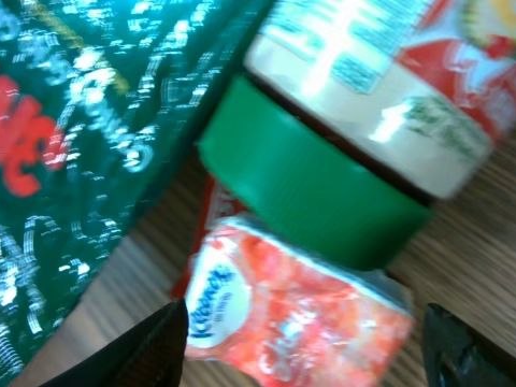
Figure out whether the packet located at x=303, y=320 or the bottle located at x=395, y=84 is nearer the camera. the bottle
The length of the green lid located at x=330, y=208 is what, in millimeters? 60 millimeters
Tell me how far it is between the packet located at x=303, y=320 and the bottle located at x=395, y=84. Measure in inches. 3.2 inches
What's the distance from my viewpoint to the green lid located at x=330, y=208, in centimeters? 7.6 centimeters
